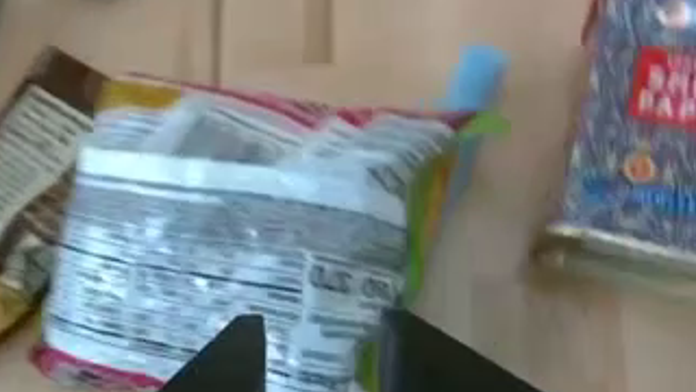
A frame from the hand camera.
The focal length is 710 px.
I'd like the distance from the camera to the white snack bag at x=231, y=264. 18.3 centimeters
Check if the surface at x=409, y=166 is closer to camera than the surface at x=40, y=175. Yes or no? yes
What is the distance between the camera and the surface at x=118, y=251? 19.1 centimeters
Distance of the white snack bag at x=231, y=264 relative to the surface at x=366, y=332? 3.9 centimeters
The surface at x=627, y=192 — depth? 18.9 centimeters
